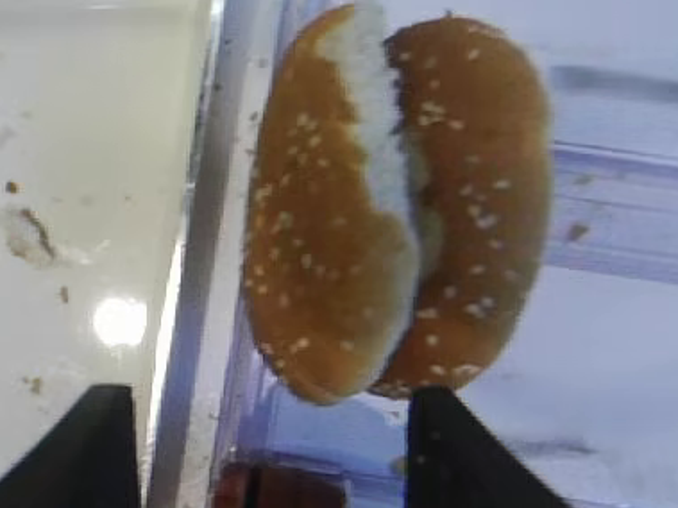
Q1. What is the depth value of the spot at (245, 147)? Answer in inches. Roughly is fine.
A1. around 10 inches

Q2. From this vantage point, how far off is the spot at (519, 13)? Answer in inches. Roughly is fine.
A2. around 10 inches

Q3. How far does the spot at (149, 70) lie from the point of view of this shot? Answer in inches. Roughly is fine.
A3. around 10 inches

